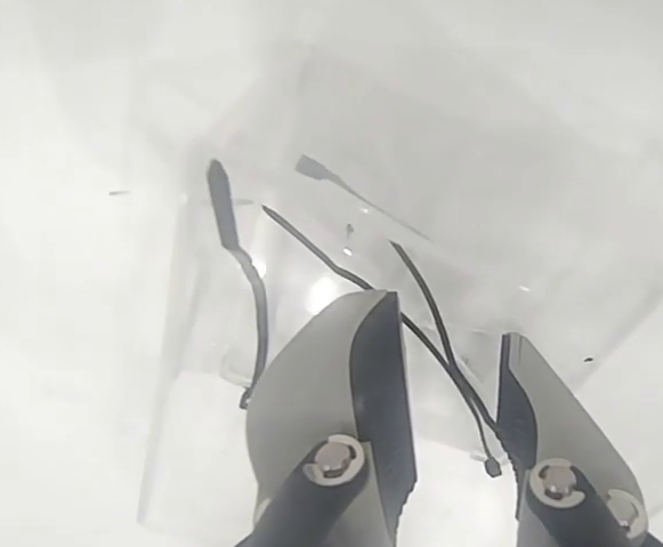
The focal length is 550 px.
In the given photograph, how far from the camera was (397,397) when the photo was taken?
11.1cm

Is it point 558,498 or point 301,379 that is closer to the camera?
point 558,498

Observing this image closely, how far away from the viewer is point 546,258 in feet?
0.36

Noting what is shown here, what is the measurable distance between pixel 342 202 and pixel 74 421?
117mm

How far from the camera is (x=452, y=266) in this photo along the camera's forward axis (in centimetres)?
11.6

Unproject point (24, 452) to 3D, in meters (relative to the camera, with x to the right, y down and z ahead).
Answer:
(-0.100, 0.059, 0.194)

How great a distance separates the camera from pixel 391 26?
0.305 ft

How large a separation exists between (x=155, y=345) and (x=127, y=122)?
2.30 inches

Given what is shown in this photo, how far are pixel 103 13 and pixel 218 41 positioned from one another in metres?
0.02

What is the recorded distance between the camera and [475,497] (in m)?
0.17

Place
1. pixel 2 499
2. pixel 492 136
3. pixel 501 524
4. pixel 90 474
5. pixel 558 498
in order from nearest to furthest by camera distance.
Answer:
pixel 558 498 < pixel 492 136 < pixel 501 524 < pixel 90 474 < pixel 2 499

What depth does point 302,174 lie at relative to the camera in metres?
0.11

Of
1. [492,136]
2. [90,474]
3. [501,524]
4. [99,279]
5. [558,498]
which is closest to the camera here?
[558,498]

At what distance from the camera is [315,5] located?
0.09 m

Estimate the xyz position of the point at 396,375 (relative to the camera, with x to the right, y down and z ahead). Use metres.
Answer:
(0.013, 0.021, 0.115)

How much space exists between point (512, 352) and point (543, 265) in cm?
2.0

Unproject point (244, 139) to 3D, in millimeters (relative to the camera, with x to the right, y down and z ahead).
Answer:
(-15, -24, 111)

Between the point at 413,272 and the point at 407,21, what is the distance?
0.05m

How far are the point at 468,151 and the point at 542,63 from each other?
0.02m

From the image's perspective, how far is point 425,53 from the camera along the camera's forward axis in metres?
0.09

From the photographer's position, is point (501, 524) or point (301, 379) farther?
point (501, 524)

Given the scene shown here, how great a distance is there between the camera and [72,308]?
0.483 ft

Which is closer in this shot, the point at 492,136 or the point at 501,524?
the point at 492,136
